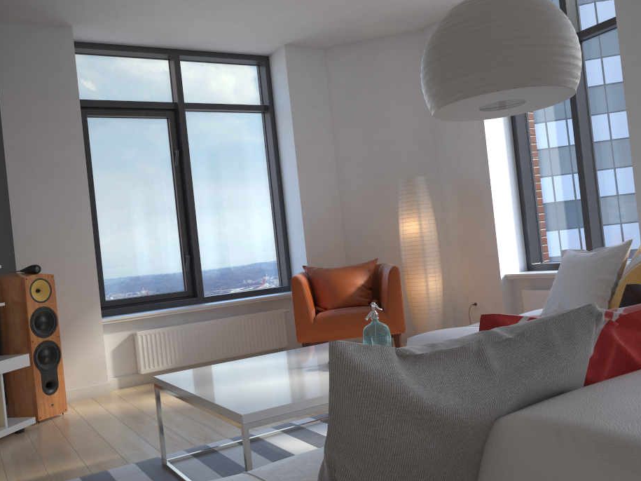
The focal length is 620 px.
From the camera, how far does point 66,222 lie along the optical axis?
16.1ft

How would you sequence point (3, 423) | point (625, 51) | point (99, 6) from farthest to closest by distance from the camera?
point (99, 6)
point (625, 51)
point (3, 423)

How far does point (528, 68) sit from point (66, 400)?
420 centimetres

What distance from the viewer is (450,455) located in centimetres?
86

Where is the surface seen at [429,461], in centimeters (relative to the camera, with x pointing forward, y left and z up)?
(85, -15, -30)

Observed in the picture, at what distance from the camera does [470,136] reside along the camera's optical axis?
5.61m

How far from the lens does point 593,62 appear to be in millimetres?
5035

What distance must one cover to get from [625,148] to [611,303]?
210cm

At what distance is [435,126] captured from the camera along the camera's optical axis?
599cm

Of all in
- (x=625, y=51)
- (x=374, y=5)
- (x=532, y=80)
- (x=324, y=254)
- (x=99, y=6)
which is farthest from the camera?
(x=324, y=254)

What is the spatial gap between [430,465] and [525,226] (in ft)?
16.6

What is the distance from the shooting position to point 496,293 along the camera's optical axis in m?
5.49

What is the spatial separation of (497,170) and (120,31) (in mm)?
3460

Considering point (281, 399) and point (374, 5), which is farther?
point (374, 5)

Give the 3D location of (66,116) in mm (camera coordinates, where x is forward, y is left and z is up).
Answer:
(4968, 2036, 998)

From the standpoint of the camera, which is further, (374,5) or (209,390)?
(374,5)

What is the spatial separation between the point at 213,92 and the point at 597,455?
19.1 ft

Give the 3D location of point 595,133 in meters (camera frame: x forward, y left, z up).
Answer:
(5.07, -2.22, 0.86)

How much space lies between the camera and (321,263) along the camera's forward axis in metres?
6.08

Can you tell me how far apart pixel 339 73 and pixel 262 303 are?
94.9 inches

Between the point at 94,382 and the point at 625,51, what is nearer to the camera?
the point at 625,51

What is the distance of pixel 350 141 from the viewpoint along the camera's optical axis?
621 cm

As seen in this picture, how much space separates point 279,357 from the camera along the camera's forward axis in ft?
10.5
